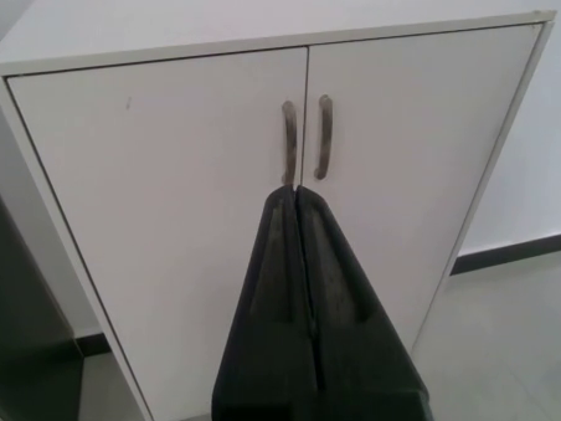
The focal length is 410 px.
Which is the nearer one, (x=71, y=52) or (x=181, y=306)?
(x=71, y=52)

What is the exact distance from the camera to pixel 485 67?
41.6cm

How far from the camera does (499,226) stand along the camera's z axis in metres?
1.123

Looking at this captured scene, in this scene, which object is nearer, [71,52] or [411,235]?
[71,52]

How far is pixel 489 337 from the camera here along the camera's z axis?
3.358 feet

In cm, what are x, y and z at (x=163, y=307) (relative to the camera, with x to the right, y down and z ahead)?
(-15.0, 12.4, 50.9)

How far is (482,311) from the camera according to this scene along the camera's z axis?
1075mm

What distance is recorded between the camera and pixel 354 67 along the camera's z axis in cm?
37.9

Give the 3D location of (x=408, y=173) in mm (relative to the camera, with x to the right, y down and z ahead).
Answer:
(149, -43, 480)

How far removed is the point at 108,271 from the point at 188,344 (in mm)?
186

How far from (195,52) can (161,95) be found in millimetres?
46

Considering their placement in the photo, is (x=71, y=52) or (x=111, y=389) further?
(x=111, y=389)

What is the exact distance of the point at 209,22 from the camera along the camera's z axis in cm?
36.5

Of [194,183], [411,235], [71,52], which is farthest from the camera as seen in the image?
[411,235]

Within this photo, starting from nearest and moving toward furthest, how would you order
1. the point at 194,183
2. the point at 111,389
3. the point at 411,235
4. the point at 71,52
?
the point at 71,52, the point at 194,183, the point at 411,235, the point at 111,389

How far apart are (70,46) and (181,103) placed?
9.7cm

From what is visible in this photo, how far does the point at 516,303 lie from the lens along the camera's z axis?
109.8 centimetres

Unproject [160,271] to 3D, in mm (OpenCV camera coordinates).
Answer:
(-141, 72, 469)

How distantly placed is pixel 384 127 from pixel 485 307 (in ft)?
2.801

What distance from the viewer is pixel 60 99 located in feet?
1.052

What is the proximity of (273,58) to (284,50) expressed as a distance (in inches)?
0.46

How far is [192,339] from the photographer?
570mm

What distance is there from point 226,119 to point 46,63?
0.150 metres
